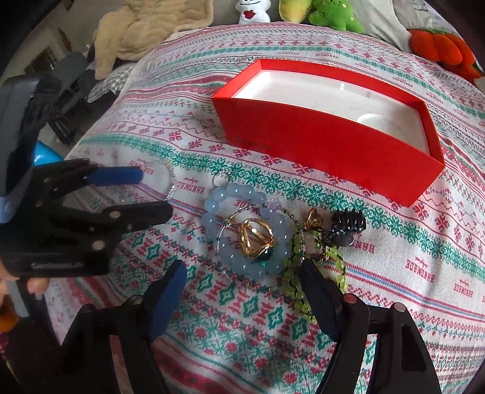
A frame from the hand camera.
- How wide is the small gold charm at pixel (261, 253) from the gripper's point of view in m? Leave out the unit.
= 0.022
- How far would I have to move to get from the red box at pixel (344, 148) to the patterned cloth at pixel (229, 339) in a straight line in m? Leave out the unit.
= 0.144
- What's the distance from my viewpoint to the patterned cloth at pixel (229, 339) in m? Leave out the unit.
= 0.098
